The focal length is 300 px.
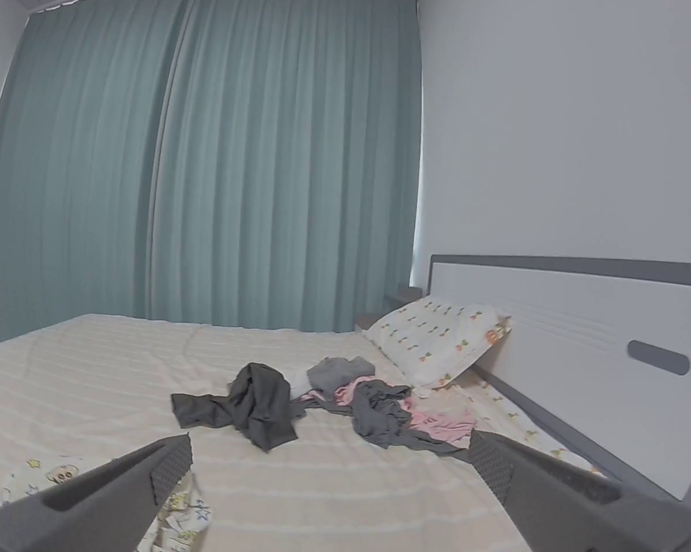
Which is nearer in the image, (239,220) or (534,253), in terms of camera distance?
(534,253)

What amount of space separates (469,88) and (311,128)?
0.94 meters

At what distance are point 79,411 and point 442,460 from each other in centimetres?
85.2

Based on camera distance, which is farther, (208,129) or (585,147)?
(208,129)

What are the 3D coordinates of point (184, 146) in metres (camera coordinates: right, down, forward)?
(-0.978, -0.812, 1.617)

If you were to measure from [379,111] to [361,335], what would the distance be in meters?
1.44

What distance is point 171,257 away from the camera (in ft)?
5.46

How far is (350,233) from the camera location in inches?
74.31

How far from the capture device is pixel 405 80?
187.1 cm

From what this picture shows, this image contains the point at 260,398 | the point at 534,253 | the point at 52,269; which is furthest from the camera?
the point at 52,269

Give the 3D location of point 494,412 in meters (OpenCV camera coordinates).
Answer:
(0.424, 0.377, 0.747)

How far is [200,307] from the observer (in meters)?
1.72

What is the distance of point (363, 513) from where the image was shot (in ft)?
1.31

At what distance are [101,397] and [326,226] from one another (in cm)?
148.3

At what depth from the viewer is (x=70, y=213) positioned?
4.950 feet

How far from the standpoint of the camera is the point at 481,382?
978mm

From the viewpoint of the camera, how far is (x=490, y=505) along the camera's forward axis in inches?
16.16

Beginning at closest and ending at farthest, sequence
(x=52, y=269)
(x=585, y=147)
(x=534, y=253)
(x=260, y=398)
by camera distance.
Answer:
(x=260, y=398) < (x=585, y=147) < (x=534, y=253) < (x=52, y=269)

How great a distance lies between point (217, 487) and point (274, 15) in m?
2.54

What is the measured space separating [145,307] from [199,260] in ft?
1.56

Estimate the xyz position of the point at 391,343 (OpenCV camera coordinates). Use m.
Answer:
(0.191, 0.275, 1.208)

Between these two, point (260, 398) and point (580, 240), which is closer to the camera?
point (260, 398)

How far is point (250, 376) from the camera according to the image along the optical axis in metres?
0.62
